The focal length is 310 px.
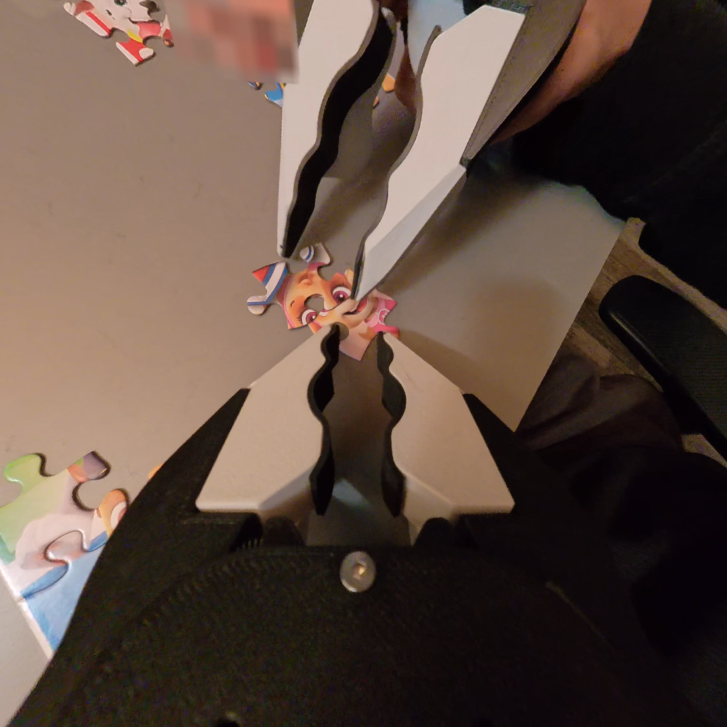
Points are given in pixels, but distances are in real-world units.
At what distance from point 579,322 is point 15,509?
4.511 ft

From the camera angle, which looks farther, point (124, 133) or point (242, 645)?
point (124, 133)

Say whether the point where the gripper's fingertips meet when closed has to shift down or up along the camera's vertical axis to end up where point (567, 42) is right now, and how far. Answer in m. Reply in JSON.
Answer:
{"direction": "up", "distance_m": 0.086}

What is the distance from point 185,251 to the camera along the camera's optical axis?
0.15 m

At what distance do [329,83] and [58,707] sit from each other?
0.17m

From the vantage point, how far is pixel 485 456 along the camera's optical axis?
0.07 m

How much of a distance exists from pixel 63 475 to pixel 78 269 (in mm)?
86

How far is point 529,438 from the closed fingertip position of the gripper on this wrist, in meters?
0.17

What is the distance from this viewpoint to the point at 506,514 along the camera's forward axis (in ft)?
0.21

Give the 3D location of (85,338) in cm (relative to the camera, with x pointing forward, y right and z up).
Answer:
(12.8, -11.7, 1.0)

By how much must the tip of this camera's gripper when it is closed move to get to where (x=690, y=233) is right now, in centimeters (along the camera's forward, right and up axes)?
(4.6, 21.3, 7.0)

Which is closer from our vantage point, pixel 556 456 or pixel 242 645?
pixel 242 645

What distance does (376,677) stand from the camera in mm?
40

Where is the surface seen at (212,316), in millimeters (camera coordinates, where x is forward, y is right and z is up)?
(142, -70, 22)

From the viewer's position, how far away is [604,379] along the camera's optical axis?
0.900ft

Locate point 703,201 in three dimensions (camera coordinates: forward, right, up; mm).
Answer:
(181, 202, 96)

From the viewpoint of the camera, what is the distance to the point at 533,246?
198mm

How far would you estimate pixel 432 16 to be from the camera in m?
0.11

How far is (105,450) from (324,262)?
0.416 feet

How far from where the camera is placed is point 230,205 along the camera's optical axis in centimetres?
15.6

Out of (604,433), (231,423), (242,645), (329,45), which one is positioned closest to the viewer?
(242,645)

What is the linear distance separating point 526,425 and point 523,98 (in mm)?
218

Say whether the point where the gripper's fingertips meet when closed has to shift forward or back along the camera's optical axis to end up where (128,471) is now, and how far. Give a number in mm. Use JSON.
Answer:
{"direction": "back", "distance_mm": 31}

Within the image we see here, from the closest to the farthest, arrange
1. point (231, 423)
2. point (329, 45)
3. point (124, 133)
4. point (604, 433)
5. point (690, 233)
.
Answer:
point (231, 423) → point (329, 45) → point (124, 133) → point (690, 233) → point (604, 433)

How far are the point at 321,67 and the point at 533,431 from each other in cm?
26.0

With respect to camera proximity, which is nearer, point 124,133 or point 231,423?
point 231,423

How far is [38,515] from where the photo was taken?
11.1 cm
